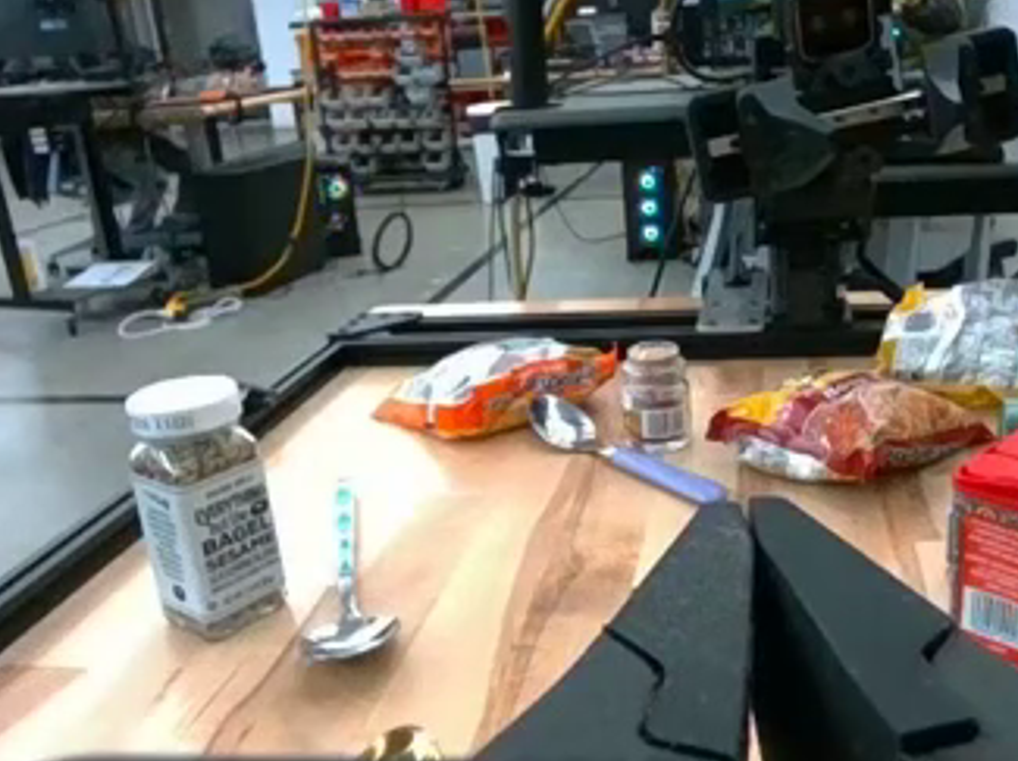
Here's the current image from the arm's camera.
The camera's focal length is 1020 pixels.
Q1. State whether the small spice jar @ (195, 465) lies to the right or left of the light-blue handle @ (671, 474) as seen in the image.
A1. Left.

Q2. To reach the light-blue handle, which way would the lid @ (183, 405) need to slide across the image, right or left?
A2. Right.

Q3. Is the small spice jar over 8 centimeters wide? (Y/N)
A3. N.

